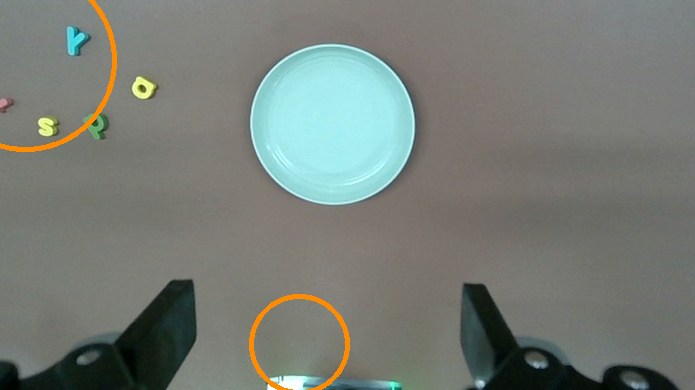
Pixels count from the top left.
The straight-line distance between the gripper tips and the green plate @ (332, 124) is 408 mm.
